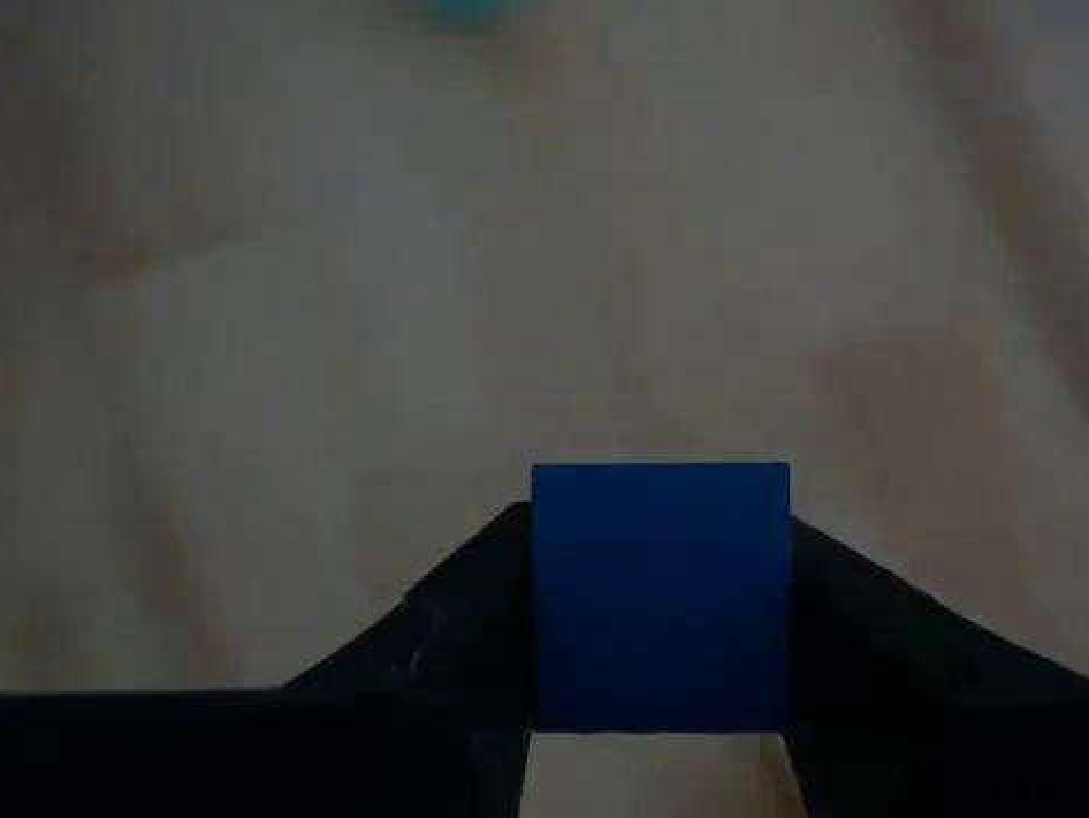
For this image, determine the depth of the blue block. -> 8.7 centimeters
I'm about to grab the blue block. How wide is it? -> 2.9 centimeters
